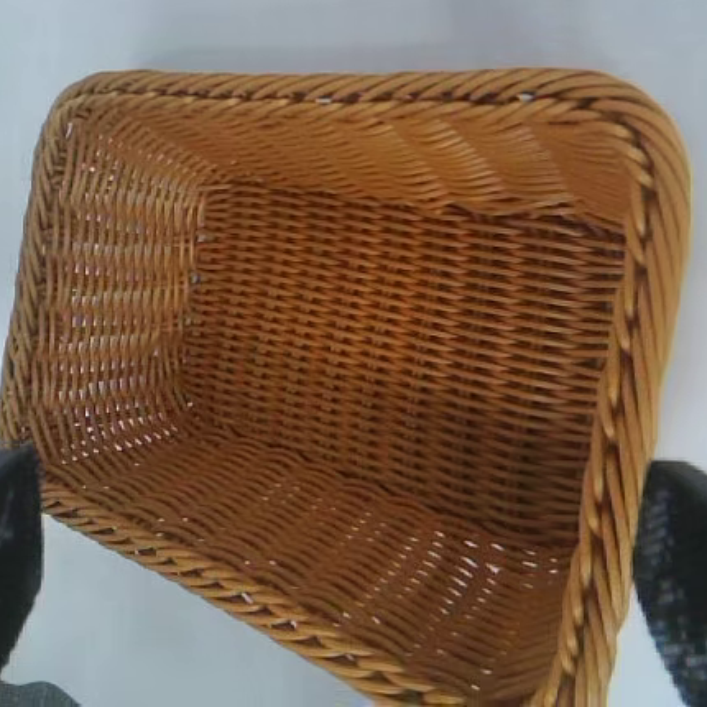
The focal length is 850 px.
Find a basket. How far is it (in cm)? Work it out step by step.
Pixel: (352, 87)
Edges: (293, 650), (381, 74)
Span in the image = sqrt((381 - 293)**2 + (650 - 74)**2) = 583 px
Physical span ~ 18.4 cm
Distance = focal length * physical span / span in the image = 850 * 18.4 / 583 = 26.8 cm
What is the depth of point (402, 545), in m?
0.317
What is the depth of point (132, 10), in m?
0.446
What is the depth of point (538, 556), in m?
0.305
